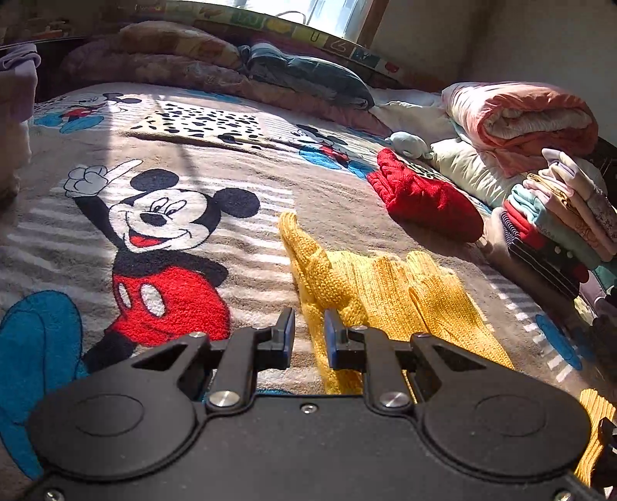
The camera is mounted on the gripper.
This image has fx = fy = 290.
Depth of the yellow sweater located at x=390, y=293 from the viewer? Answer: Approximately 24.6 centimetres.
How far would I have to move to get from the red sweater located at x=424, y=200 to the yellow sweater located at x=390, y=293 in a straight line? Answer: Approximately 22.9 centimetres.
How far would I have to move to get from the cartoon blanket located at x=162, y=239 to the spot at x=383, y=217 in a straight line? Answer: Approximately 30.5 centimetres.
